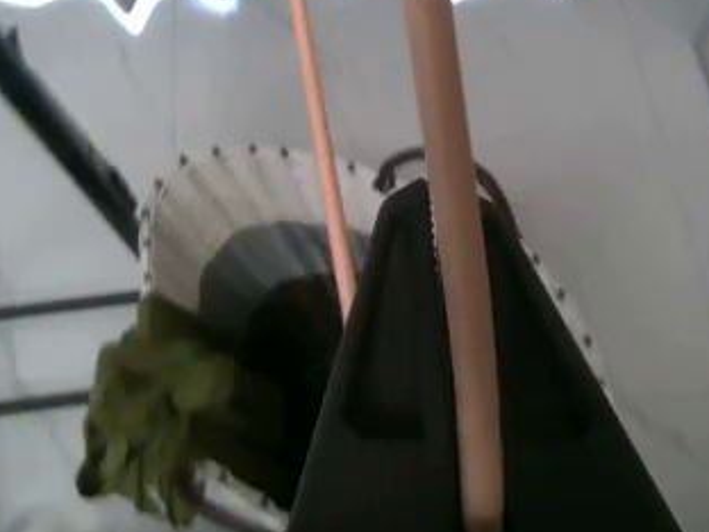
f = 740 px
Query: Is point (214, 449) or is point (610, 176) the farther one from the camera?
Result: Point (610, 176).
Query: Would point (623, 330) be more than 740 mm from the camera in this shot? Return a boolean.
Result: True
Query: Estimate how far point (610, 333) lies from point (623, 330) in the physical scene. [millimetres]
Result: 20 mm.
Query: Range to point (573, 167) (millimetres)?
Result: 1177 mm.
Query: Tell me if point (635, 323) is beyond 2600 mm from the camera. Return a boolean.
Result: False
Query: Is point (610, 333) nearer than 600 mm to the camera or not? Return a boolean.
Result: False
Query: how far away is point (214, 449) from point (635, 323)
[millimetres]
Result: 716 mm.
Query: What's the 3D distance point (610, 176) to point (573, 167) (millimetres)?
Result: 59 mm.
